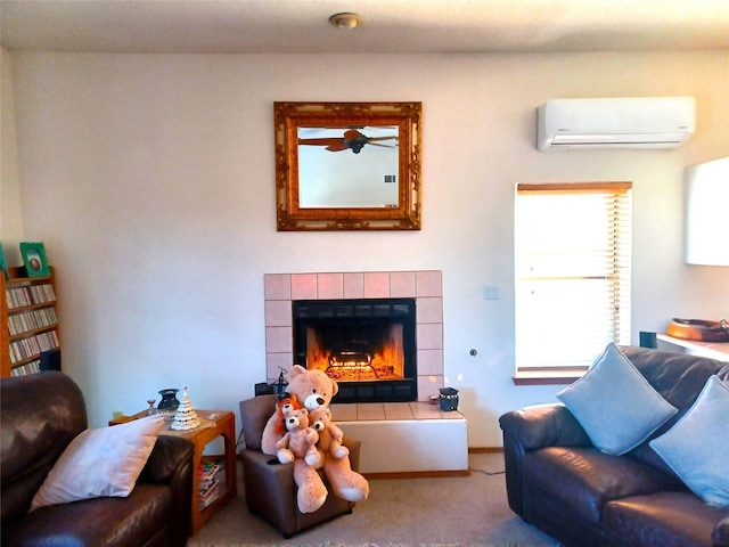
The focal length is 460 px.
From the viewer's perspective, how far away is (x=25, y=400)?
1.96m

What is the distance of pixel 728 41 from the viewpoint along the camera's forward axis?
308 centimetres

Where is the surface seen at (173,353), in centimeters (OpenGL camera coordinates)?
(-134, -56, -324)

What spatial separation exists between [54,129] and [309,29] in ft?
6.14

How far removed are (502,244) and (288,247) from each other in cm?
151

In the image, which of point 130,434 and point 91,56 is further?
point 91,56

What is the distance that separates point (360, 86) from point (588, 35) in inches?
58.9

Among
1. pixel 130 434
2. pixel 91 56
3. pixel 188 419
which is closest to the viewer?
pixel 130 434

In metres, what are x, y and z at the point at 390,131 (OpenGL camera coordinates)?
(0.18, 0.98, -3.19)

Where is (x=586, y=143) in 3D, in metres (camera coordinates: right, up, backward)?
(1.50, 0.89, -3.13)

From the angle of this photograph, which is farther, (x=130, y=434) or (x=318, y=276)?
(x=318, y=276)

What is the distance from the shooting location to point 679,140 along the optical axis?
3.10 meters

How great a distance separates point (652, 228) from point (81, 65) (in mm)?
4106

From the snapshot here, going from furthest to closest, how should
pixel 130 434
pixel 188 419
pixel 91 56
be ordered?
pixel 91 56 > pixel 188 419 > pixel 130 434

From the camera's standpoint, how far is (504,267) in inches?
129

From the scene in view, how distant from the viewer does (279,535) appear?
2340mm

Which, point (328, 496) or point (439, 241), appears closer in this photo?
point (328, 496)

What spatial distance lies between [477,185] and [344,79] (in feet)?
3.87

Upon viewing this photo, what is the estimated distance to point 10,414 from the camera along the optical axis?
187 centimetres

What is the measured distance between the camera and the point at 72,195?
10.4 feet

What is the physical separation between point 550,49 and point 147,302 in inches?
130

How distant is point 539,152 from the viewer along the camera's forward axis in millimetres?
3236

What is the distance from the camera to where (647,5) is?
2.57 m
